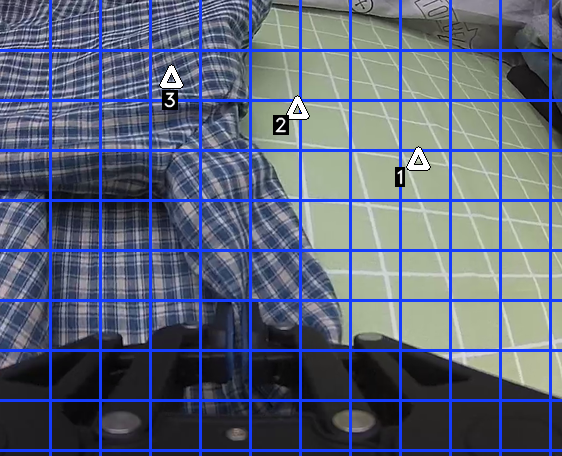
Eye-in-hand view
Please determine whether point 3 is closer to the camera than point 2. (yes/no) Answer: yes
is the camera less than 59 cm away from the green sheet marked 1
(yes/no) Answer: yes
